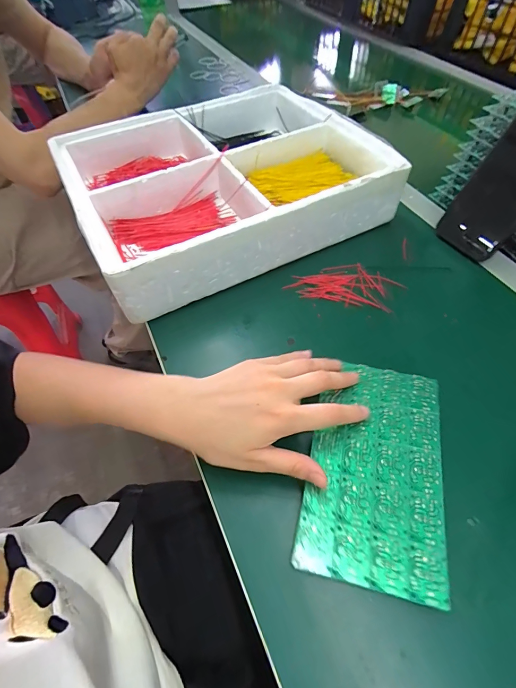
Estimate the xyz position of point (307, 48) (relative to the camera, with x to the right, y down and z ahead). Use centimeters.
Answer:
(19.7, -118.8, 137.2)

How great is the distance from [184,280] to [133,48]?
1.579ft

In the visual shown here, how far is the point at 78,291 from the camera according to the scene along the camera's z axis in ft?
5.445

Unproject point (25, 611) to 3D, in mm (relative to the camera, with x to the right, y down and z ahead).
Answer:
(-137, 158, 202)

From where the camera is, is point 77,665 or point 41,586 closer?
point 77,665

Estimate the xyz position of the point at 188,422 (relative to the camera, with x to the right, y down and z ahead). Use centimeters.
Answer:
(-5.1, 5.8, 25.3)

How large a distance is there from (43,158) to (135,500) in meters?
0.549

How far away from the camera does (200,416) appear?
0.822ft

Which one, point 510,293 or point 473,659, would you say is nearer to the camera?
point 473,659

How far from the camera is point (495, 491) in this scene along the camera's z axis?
280mm

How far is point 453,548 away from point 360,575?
83mm

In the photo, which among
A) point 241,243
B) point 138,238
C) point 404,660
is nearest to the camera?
point 404,660

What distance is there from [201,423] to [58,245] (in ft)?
2.173

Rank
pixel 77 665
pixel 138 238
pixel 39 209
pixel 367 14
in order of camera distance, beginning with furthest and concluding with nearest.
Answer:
pixel 367 14 → pixel 39 209 → pixel 138 238 → pixel 77 665

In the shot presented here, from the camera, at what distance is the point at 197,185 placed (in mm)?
446

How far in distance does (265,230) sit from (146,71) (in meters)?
0.476

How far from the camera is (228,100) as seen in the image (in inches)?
21.26

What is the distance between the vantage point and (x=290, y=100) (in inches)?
22.59

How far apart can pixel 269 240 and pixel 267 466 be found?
0.243 m

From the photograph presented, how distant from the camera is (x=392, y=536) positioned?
0.244m

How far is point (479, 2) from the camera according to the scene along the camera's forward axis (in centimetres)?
77.2

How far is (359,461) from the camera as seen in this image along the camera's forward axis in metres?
0.276

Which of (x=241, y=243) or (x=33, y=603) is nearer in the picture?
(x=33, y=603)
